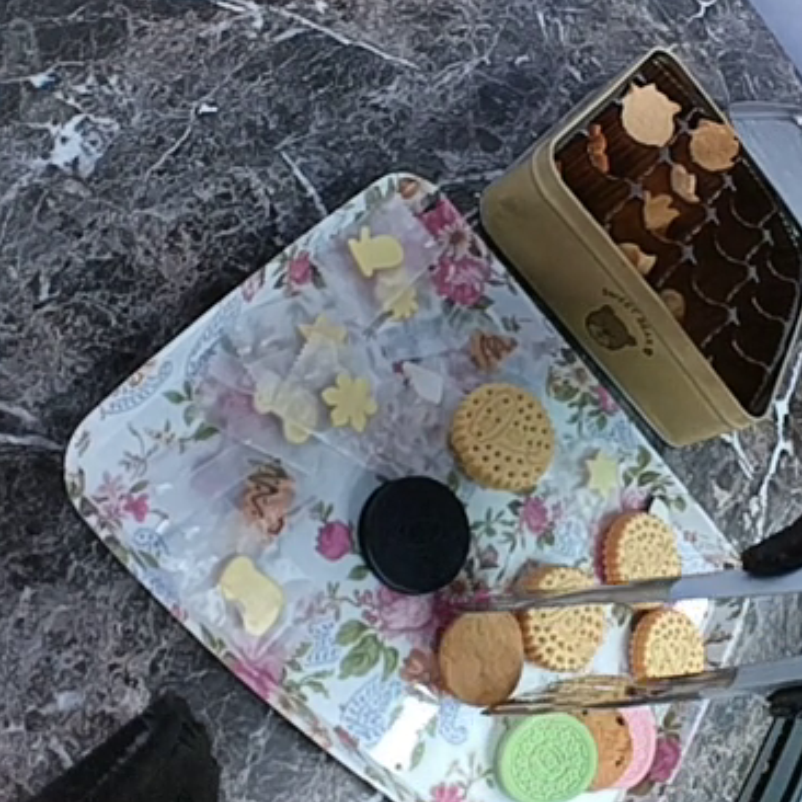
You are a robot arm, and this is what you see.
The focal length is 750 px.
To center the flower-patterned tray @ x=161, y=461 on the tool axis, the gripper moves 0.124m to the left and 0.049m down.
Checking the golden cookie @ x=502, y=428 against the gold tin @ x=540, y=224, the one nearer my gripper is the golden cookie.
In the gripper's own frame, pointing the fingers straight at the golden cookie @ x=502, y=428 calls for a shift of 0.005m to the left and 0.079m down.
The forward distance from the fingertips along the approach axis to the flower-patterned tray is 0.142m.
